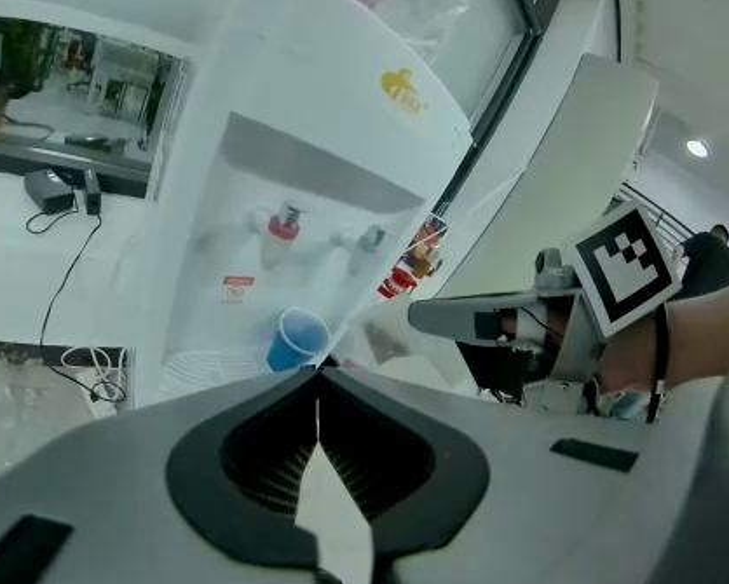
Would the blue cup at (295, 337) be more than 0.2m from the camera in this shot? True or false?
true

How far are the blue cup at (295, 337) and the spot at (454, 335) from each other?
0.215m

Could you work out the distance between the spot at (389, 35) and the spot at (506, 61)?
1.595m

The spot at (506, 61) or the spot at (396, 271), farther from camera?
the spot at (506, 61)

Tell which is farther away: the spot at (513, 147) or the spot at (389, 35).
the spot at (513, 147)

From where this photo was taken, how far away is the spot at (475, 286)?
1.400m

